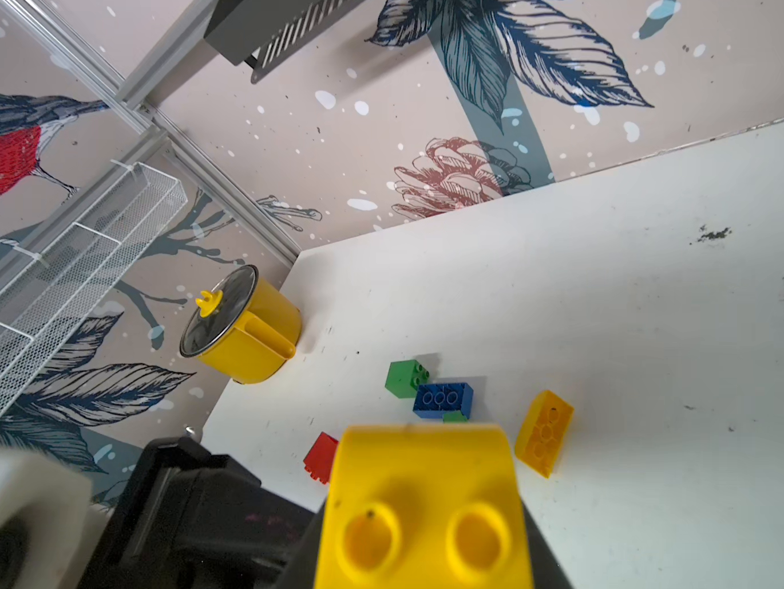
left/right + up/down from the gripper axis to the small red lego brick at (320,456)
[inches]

5in to the left / 12in down.

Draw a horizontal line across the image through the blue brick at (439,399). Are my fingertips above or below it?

Below.

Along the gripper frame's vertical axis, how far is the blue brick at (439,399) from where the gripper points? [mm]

218mm down.

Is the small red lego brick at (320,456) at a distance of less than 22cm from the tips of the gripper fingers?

No.

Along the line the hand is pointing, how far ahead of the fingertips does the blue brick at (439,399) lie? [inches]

Roughly 10in.

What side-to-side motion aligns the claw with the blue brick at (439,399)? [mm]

15mm to the right.

